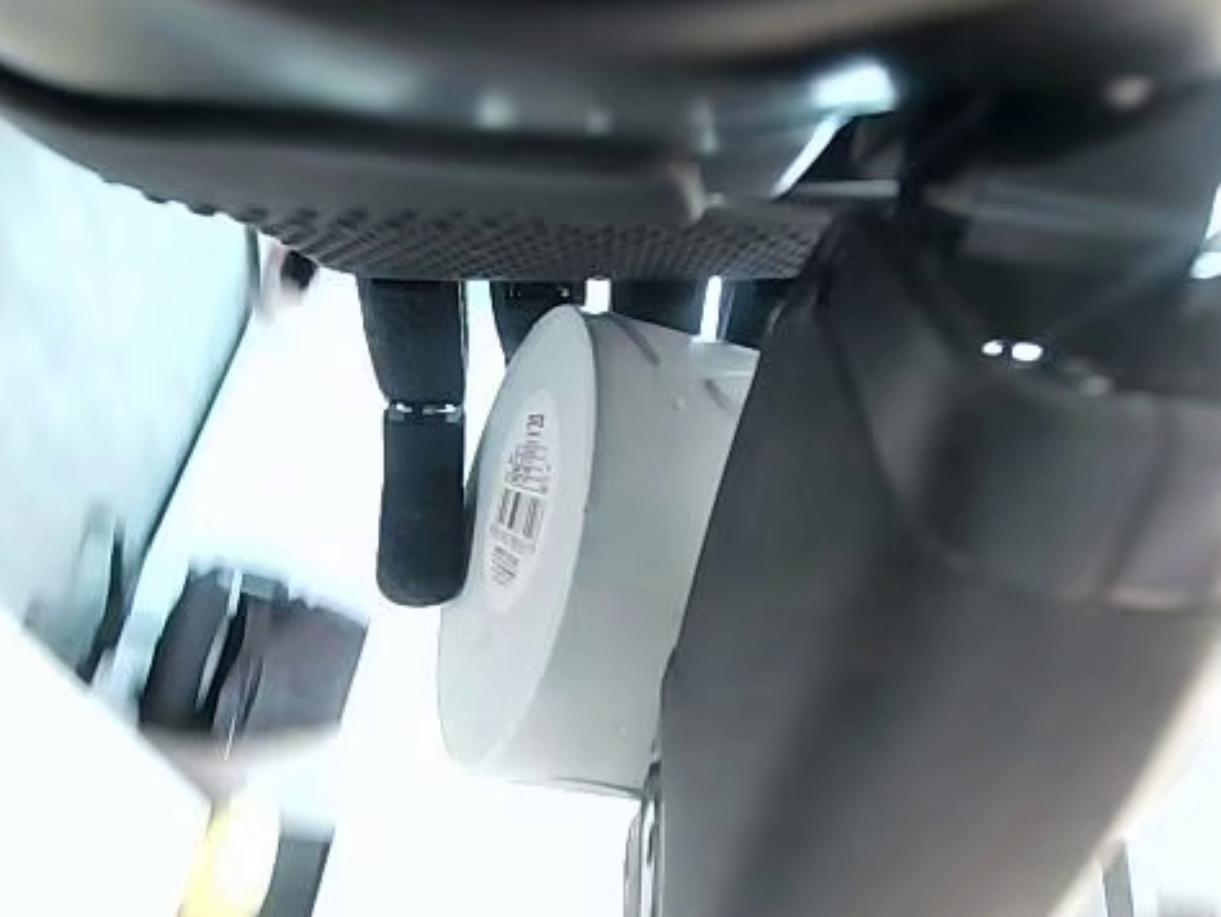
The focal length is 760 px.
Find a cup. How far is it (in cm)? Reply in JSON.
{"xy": [583, 557], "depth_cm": 9.1}
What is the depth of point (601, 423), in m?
0.10
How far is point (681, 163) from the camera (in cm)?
5.0
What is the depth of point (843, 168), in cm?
5.2
